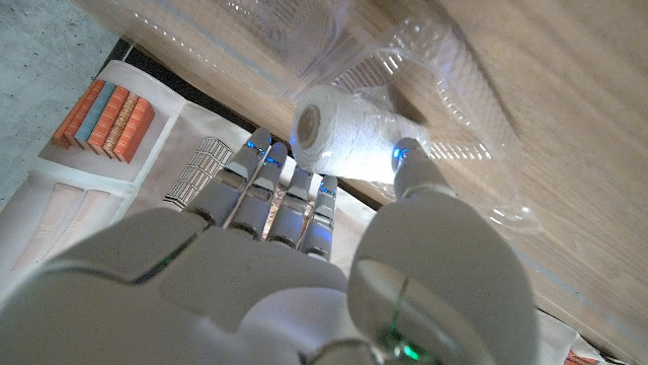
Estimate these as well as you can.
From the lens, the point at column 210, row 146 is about 43.0cm away.
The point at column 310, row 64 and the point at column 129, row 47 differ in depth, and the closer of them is the point at column 310, row 64.
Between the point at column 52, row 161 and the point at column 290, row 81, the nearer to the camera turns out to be the point at column 290, row 81.
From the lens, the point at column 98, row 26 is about 47.6cm away.
